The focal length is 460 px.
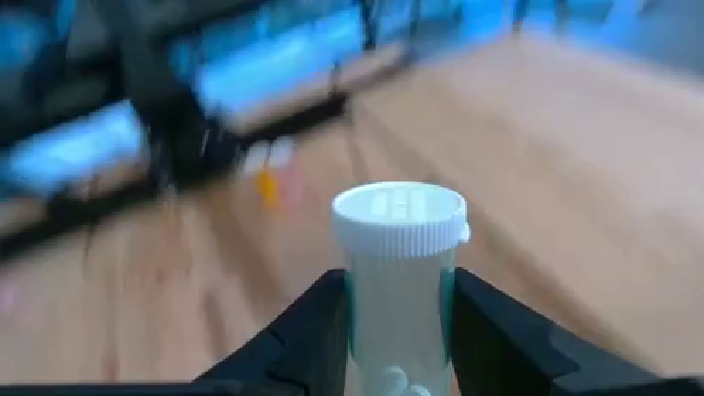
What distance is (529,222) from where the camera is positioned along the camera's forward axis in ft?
0.825

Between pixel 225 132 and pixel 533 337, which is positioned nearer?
pixel 533 337

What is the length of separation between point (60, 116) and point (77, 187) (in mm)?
234

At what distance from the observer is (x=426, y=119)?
35.8 cm

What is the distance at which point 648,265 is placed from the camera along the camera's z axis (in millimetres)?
213

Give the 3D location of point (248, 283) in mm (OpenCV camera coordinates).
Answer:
(-107, 88, 471)

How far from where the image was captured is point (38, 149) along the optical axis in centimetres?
86.1

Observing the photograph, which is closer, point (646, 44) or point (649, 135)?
point (649, 135)

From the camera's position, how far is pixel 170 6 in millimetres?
918

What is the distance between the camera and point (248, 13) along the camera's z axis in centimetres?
93.7

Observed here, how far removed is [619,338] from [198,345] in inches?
13.97

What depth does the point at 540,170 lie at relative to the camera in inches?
11.11

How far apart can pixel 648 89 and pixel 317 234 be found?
33.1 centimetres

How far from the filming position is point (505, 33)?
1.459ft

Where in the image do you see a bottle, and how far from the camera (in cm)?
(395, 321), 9.5 cm

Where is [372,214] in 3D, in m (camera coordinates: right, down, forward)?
(0.004, 0.003, 0.093)

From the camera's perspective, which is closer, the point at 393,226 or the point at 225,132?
the point at 393,226

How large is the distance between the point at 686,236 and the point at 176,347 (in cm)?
40.7
